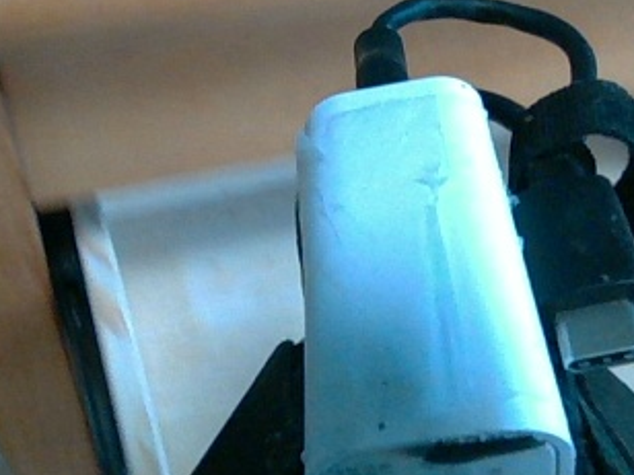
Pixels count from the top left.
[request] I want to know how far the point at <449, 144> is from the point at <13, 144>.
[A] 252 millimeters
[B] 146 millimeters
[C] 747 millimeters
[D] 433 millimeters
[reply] B
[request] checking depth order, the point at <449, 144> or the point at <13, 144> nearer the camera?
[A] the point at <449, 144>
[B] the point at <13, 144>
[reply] A
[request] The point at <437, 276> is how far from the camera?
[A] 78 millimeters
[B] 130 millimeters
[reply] A
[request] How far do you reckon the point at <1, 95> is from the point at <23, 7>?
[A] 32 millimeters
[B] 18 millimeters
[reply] A
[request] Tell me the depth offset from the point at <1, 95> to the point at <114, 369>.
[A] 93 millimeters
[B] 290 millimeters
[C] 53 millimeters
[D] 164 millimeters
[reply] C
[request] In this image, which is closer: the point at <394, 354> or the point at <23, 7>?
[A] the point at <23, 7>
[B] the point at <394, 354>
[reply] B
